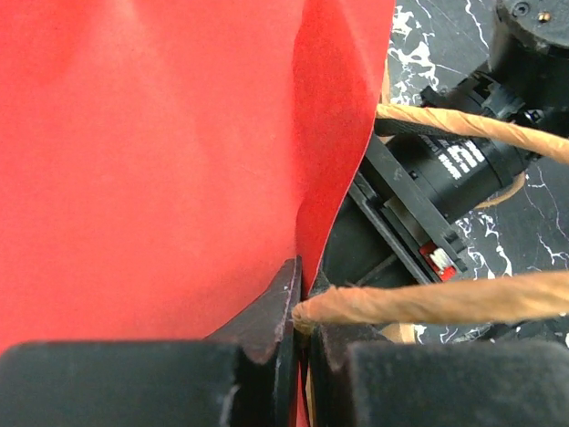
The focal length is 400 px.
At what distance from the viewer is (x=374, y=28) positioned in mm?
147

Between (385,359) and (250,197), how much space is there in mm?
136

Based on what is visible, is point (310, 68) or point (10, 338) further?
point (10, 338)

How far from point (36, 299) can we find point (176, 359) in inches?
7.17

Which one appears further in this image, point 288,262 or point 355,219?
point 355,219

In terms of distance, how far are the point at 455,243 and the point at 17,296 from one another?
0.197 metres

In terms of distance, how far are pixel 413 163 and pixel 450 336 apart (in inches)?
8.57

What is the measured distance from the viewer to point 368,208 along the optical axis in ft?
0.599

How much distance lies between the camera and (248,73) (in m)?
0.170

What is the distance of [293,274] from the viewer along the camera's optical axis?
0.397 ft

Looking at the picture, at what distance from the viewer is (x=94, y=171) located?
182mm

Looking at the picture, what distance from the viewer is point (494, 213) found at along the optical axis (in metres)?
0.337

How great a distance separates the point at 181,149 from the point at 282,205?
5.3cm

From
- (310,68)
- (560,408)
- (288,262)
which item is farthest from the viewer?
(310,68)

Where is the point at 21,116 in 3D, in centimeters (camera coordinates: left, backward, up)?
(11.8, -18.4, 4.4)

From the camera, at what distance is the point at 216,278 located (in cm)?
16.6

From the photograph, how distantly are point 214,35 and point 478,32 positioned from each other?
27.2cm

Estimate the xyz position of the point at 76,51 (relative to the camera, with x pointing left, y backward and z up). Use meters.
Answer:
(0.093, -0.183, 0.073)

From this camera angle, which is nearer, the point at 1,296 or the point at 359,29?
the point at 359,29

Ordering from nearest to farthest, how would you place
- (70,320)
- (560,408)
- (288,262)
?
(560,408)
(288,262)
(70,320)

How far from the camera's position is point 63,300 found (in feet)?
0.594

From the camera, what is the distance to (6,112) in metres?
0.184

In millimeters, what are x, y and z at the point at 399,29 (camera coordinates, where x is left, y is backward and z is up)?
(-100, -335, 159)
